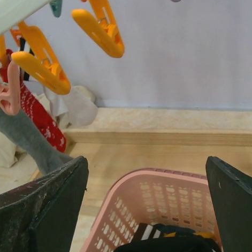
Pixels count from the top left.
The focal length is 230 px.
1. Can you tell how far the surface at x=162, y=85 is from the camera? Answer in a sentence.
It's 74.0cm away.
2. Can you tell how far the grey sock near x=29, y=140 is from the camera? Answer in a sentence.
It's 39.4cm away.
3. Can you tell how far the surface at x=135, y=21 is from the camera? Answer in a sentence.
It's 63.2cm away.
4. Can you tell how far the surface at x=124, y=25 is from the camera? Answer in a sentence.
It's 65.3cm away.
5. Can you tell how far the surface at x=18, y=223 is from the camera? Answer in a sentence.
It's 7.5cm away.
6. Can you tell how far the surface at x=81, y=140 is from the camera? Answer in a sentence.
It's 72.3cm away.
